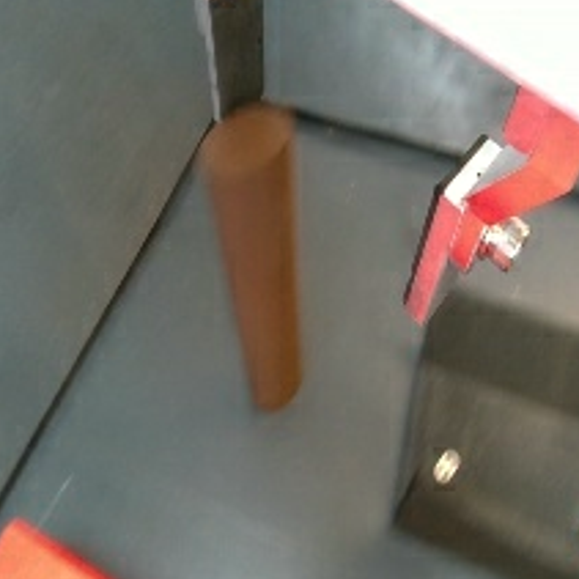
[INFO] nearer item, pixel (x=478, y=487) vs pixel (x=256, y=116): Pixel (x=256, y=116)
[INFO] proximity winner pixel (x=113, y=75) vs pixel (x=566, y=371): Pixel (x=566, y=371)
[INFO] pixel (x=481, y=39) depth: 7.2 centimeters
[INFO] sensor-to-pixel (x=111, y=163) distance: 30.7 centimeters
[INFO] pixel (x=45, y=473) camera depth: 25.4 centimeters
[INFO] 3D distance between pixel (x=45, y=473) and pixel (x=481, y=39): 27.8 centimeters
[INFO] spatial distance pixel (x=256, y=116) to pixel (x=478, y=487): 19.0 centimeters
